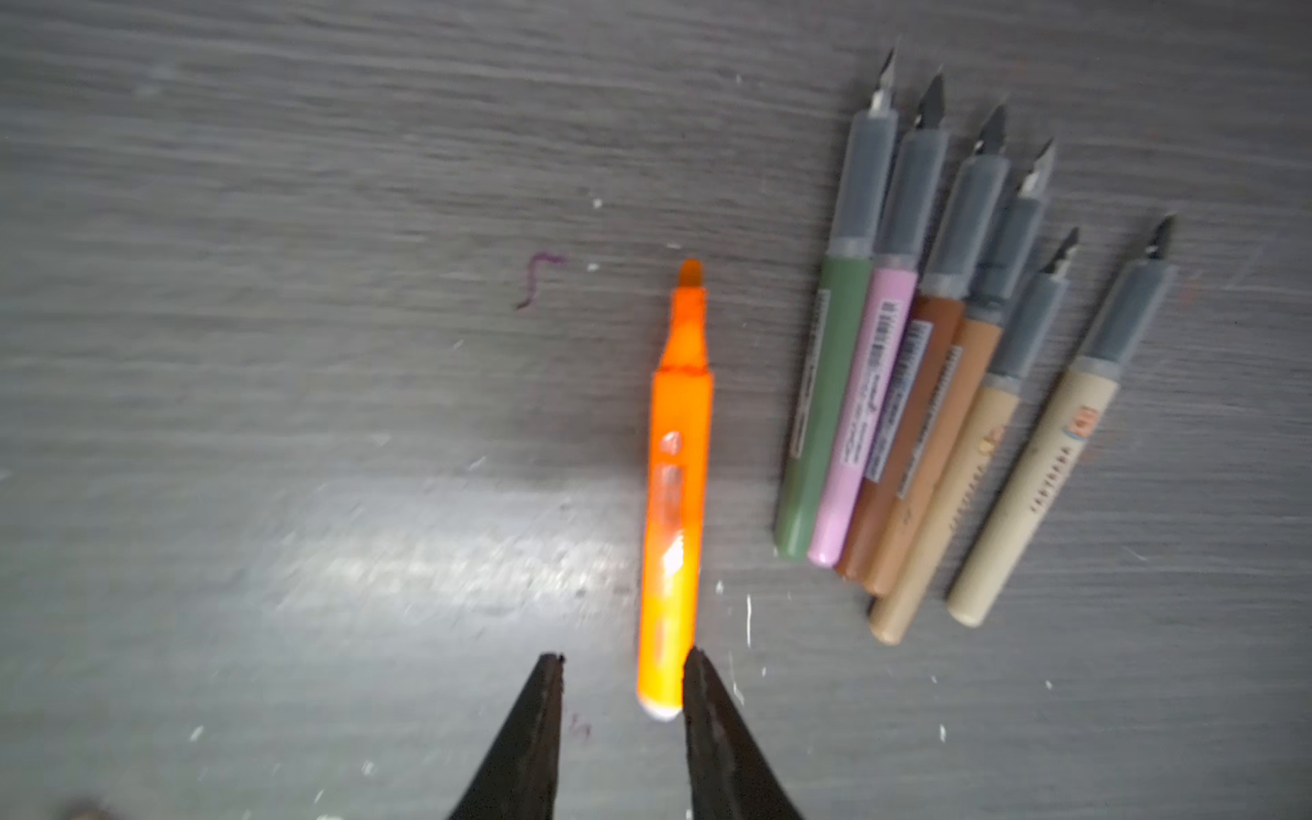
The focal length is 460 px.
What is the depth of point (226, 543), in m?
0.12
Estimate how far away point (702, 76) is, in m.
0.11
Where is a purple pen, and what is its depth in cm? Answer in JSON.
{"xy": [899, 240], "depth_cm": 11.5}
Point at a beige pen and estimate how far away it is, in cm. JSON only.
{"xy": [1086, 388], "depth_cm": 13.1}
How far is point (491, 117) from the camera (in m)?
0.11
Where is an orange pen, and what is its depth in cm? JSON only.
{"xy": [680, 383], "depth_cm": 11.4}
